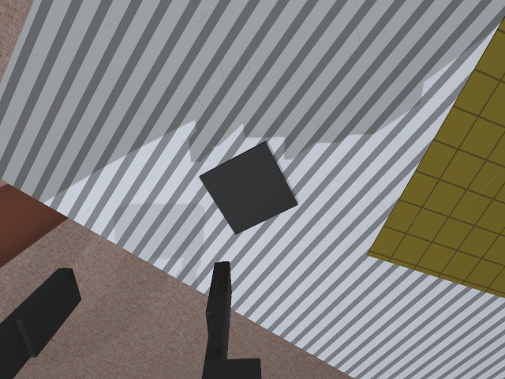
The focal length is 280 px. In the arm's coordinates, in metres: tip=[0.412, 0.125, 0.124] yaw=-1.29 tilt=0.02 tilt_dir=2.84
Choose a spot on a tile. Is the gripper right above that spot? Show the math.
Tile: pixel (249, 189)
Going straight down, the gripper lands at: (194, 189)
Error right in the picture ≈ 0.047 m
Error up in the picture ≈ 0.000 m
Picture right, in the arm's axes = (cos(yaw), sin(yaw)) = (cos(-1.29), sin(-1.29)) = (0.277, -0.961)
Picture up, in the arm's axes = (-sin(yaw), cos(yaw)) = (0.961, 0.277)
Move = error right · picture right + error up · picture up = 0.047 · (0.277, -0.961) + 0.000 · (0.961, 0.277) = (0.013, -0.045) m
Target = tip + move = (0.412, 0.125) + (0.013, -0.045) = (0.425, 0.080) m
Length of the move = √(0.013² + (-0.045)²) = 0.047 m
Lined up (within 0.02 m)? 0.047 ≥ 0.02, so no
